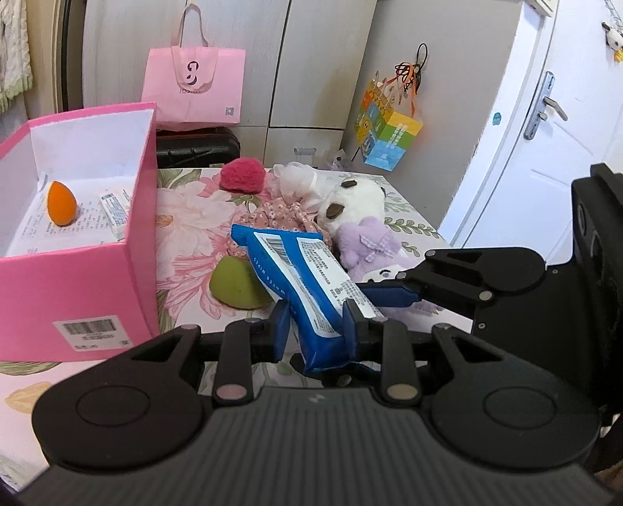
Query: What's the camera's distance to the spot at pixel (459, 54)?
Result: Estimated at 61.2 centimeters.
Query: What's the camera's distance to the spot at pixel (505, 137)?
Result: Estimated at 61.8 centimeters.
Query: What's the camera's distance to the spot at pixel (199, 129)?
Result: Estimated at 84.2 centimeters.
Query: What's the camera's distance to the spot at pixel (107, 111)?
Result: Estimated at 27.8 centimeters.
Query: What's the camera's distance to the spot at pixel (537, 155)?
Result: Estimated at 68.7 centimeters.
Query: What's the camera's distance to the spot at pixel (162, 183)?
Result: Estimated at 36.1 centimeters.
